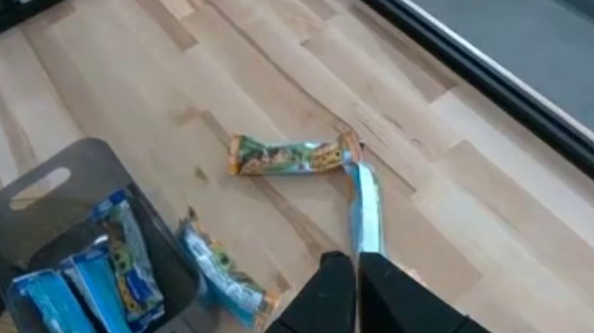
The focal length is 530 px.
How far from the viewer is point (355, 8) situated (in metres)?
0.631

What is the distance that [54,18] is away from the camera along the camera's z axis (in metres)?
0.703

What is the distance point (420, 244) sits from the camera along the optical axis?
1.491 feet

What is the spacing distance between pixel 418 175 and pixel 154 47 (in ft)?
1.164

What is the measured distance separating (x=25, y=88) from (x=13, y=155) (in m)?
0.102

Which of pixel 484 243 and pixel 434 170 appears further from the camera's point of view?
pixel 434 170

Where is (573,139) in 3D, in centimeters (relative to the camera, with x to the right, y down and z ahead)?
(25.5, -2.4, 47.7)

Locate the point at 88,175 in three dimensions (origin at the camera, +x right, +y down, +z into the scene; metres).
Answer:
(-0.189, 0.008, 0.484)

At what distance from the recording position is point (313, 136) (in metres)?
0.535

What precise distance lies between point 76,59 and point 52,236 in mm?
250

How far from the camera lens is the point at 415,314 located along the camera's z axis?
7.6cm

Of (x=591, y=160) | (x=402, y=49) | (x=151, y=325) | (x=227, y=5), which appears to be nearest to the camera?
(x=151, y=325)

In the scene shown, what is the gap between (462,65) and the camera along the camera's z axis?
543 mm

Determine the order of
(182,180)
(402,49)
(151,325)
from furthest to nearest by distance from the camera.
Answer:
(402,49) > (182,180) > (151,325)

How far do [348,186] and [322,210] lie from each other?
3.5 cm

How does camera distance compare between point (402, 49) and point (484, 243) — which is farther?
point (402, 49)

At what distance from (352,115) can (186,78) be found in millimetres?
198

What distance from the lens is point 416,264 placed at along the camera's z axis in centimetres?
44.5

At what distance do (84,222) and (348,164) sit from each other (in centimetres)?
25.5

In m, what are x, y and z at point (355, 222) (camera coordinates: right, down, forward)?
(0.051, 0.049, 0.455)

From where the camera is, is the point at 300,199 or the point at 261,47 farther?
the point at 261,47

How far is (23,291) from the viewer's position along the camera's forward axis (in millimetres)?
450

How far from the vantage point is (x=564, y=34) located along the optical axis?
1.699 metres
